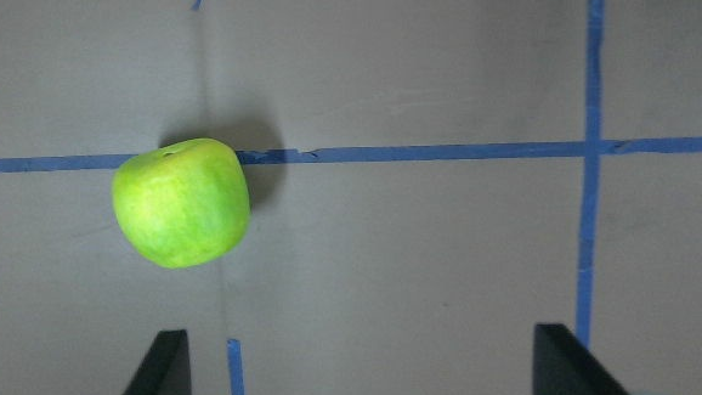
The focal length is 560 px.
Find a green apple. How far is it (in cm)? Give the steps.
Position in the image: (180, 193)
Edges: (118, 222), (245, 188)
Size in the image = sqrt((245 - 118)^2 + (222 - 188)^2) = 131 px
Physical size ≈ 7.6 cm
Depth = focal length * physical size / size in the image = 560 * 7.6 / 131 = 32.5 cm
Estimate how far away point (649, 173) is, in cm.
36.2
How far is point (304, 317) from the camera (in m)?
0.405
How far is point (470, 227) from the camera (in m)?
0.380
